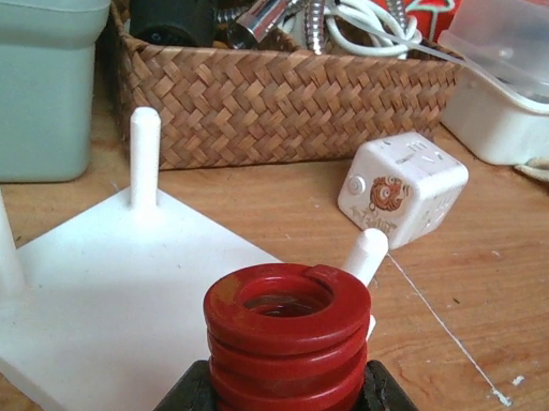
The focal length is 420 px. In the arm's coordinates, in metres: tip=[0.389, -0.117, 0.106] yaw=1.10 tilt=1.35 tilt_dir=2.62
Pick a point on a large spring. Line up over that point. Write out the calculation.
Large spring: pixel (288, 341)
Where the gripper would land: (289, 380)
Offset right in the image ≈ -0.007 m
Offset up in the image ≈ -0.013 m (measured parallel to the ground, though from here the point appears above the landing spot)
Image right, in the arm's axes = (cos(yaw), sin(yaw)) = (cos(1.10), sin(1.10)) = (0.454, 0.891)
Image up, in the arm's axes = (-sin(yaw), cos(yaw)) = (-0.891, 0.454)
Move = offset right * image right + offset up * image up = -0.007 * (0.454, 0.891) + (-0.013) * (-0.891, 0.454) = (0.008, -0.012) m
New position = tip + move = (0.389, -0.117) + (0.008, -0.012) = (0.397, -0.129) m
Length of the move = sqrt(0.008^2 + (-0.012)^2) = 0.014 m
Lined up before the move (within 0.02 m)? 0.014 < 0.02, so yes
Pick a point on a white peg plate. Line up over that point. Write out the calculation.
White peg plate: pixel (129, 283)
Where the gripper would land: (289, 380)
Offset right in the image ≈ -0.061 m
Offset up in the image ≈ 0.084 m
Image right, in the arm's axes = (cos(yaw), sin(yaw)) = (cos(1.10), sin(1.10)) = (0.454, 0.891)
Image up, in the arm's axes = (-sin(yaw), cos(yaw)) = (-0.891, 0.454)
Move = offset right * image right + offset up * image up = -0.061 * (0.454, 0.891) + 0.084 * (-0.891, 0.454) = (-0.103, -0.016) m
New position = tip + move = (0.389, -0.117) + (-0.103, -0.016) = (0.286, -0.133) m
Length of the move = sqrt((-0.103)^2 + (-0.016)^2) = 0.104 m
Lined up before the move (within 0.02 m)? 0.104 >= 0.02, so no
